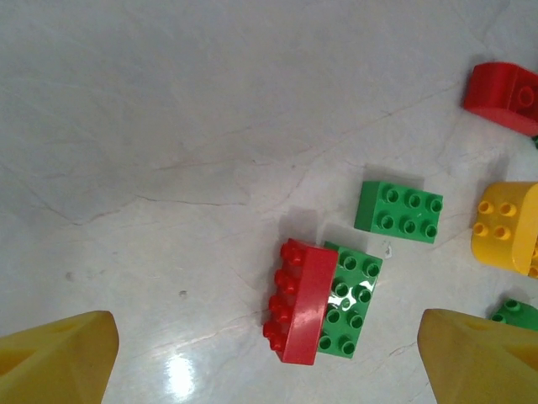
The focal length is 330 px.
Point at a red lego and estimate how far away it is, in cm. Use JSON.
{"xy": [303, 279], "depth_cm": 17.5}
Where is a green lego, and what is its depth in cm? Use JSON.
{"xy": [397, 210], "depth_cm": 20.1}
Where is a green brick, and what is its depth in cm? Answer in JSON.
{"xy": [516, 313], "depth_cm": 24.0}
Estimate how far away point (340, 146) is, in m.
0.21
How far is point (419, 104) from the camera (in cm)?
22.3
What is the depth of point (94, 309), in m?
0.18
